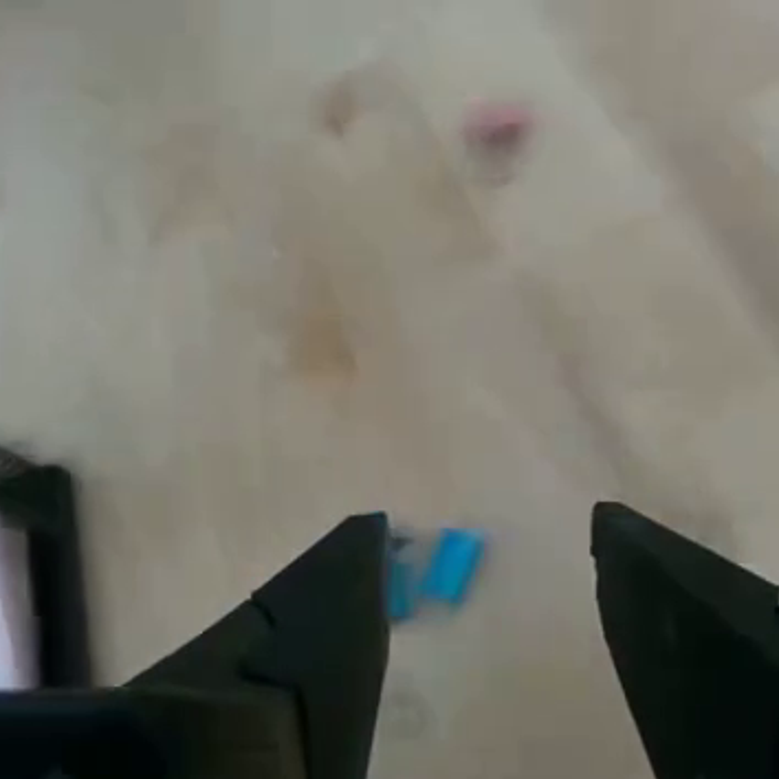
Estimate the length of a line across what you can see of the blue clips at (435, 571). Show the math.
True size ≈ 1.7 cm
Opposite edges: (435, 531), (435, 608)
Size in pixels = 608 - 531 = 77 px
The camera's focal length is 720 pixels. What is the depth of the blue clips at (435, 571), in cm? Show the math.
Depth = focal length · true size / size in pixels = 720 · 1.7 / 77 = 15.9 cm
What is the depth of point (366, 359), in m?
0.189
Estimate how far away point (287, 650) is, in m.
0.064
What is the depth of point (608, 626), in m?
0.099
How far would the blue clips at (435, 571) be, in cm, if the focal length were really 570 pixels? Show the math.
Depth = focal length · true size / size in pixels = 570 · 1.7 / 77 = 12.6 cm
